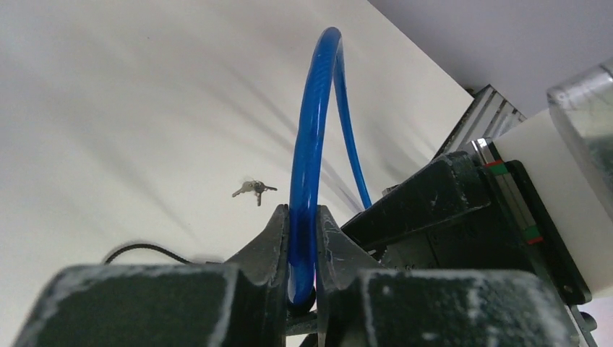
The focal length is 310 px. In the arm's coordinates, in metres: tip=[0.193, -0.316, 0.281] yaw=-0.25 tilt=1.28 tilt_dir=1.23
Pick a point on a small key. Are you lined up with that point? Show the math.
Small key: pixel (248, 186)
Spot straight below the gripper: (303, 211)
Offset right in the image: about -0.001 m
Offset up in the image: about 0.107 m
Image right, in the arm's axes = (cos(yaw), sin(yaw)) = (cos(-0.25), sin(-0.25)) = (0.969, -0.247)
Image up, in the arm's axes = (-sin(yaw), cos(yaw)) = (0.247, 0.969)
Move = offset right * image right + offset up * image up = -0.001 * (0.969, -0.247) + 0.107 * (0.247, 0.969) = (0.025, 0.104) m
Target = tip + move = (0.193, -0.316) + (0.025, 0.104) = (0.218, -0.212) m
Length of the move = sqrt(0.025^2 + 0.104^2) = 0.107 m
Lined up (within 0.02 m)? 0.107 >= 0.02, so no
